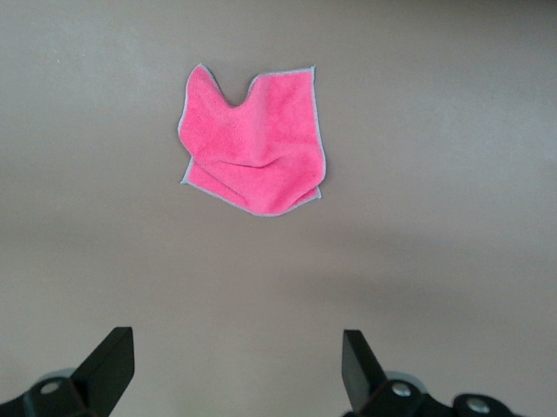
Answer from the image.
fingertip plane to the towel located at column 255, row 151: 15.0 inches
Vertical direction from the gripper's centerline to the towel in wrist view: up
